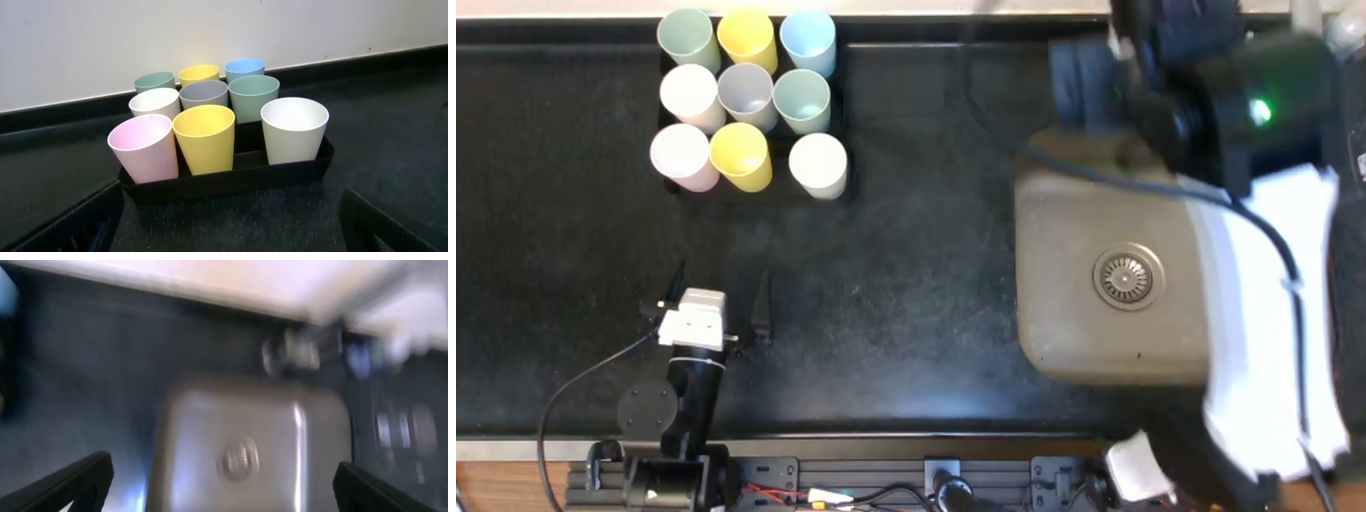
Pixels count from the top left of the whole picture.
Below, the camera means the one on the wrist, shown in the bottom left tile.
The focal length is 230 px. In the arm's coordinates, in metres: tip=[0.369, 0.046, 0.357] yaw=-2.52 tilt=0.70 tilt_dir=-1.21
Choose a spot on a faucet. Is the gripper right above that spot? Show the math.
Faucet: at (301, 351)
Where the gripper would land: (185, 434)
Gap right in the image ≈ 0.207 m
Gap up in the image ≈ 0.163 m
Image right, in the arm's axes = (cos(yaw), sin(yaw)) = (cos(-2.52), sin(-2.52)) = (-0.813, -0.582)
Image up, in the arm's axes = (-sin(yaw), cos(yaw)) = (0.582, -0.813)
Move = gap right × image right + gap up × image up = 0.207 × (-0.813, -0.582) + 0.163 × (0.582, -0.813) = (-0.073, -0.253) m
Goal = tip + move = (0.369, 0.046) + (-0.073, -0.253) = (0.296, -0.207) m
Length of the move = √((-0.073)² + (-0.253)²) = 0.263 m
Lined up (within 0.02 m)? 0.263 ≥ 0.02, so no
